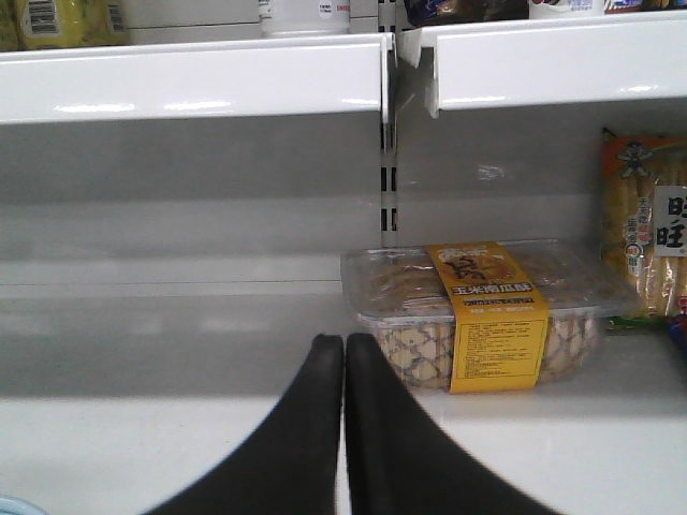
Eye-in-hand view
[INFO] the yellow label located at (501, 311) horizontal offset from tool tip: 0.13 m right.
[INFO] remaining gripper advance to the yellow label located at (501, 311): 0.27 m.
